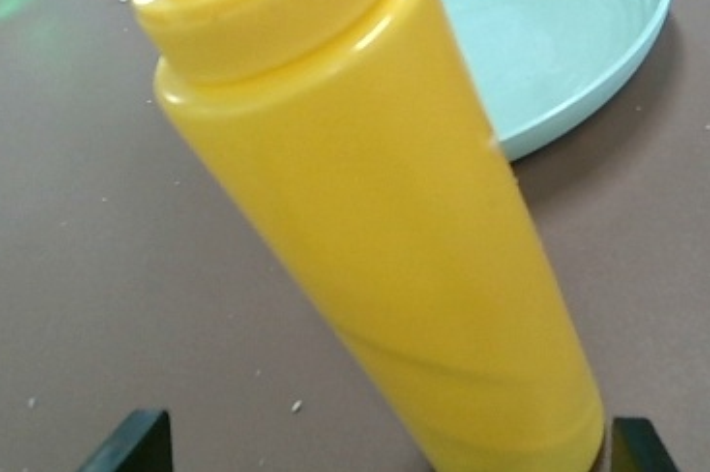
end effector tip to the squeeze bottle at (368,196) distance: 7 centimeters
